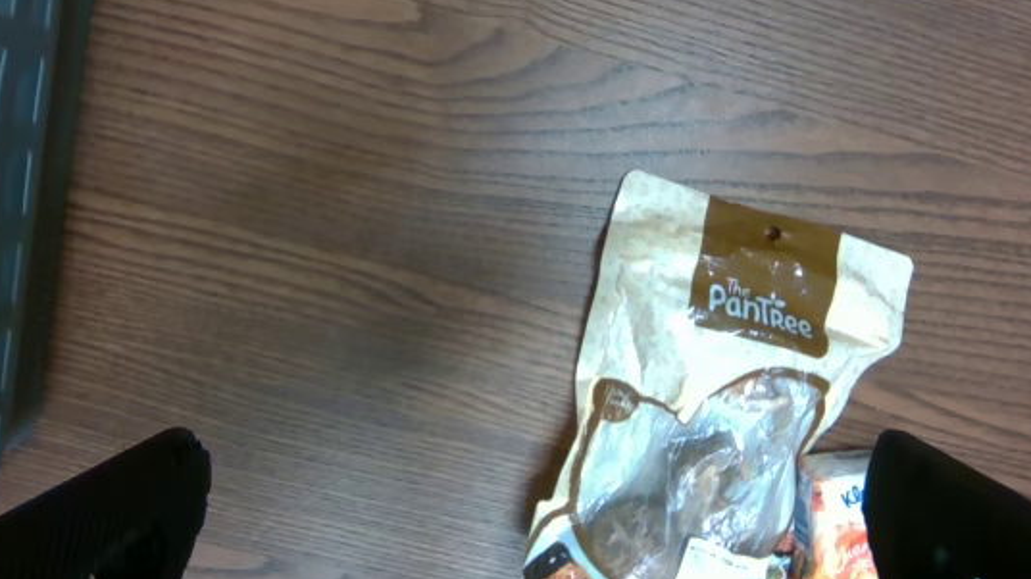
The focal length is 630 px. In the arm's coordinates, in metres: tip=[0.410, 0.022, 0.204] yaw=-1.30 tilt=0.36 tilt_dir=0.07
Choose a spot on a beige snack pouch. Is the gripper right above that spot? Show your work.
Beige snack pouch: at (749, 306)
Going straight down, the gripper lands at: (495, 270)
Offset right in the image ≈ 0.117 m
Offset up in the image ≈ -0.014 m
Image right, in the arm's axes = (cos(yaw), sin(yaw)) = (cos(-1.30), sin(-1.30)) = (0.267, -0.964)
Image up, in the arm's axes = (-sin(yaw), cos(yaw)) = (0.964, 0.267)
Move = offset right × image right + offset up × image up = 0.117 × (0.267, -0.964) + (-0.014) × (0.964, 0.267) = (0.018, -0.117) m
New position = tip + move = (0.410, 0.022) + (0.018, -0.117) = (0.428, -0.095) m
Distance to move = √(0.018² + (-0.117)²) = 0.118 m
Lined up (within 0.02 m)? 0.118 ≥ 0.02, so no
